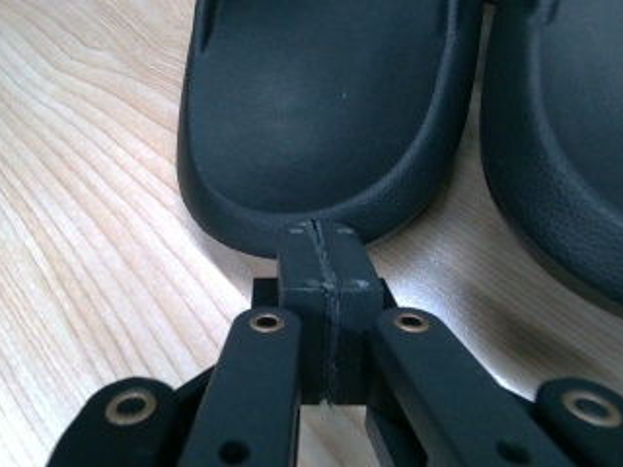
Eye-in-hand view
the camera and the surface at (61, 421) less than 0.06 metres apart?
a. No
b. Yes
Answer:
a.
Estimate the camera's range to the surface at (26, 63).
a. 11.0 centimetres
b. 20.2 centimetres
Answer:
b.
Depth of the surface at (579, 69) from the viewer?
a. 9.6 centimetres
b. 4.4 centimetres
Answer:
a.
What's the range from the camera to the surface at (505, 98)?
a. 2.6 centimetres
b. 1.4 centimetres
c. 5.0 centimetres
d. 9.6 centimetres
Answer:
d.
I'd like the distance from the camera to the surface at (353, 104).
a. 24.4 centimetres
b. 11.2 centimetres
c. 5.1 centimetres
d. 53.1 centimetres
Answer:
b.
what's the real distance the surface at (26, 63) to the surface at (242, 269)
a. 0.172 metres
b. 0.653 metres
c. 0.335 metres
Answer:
a.
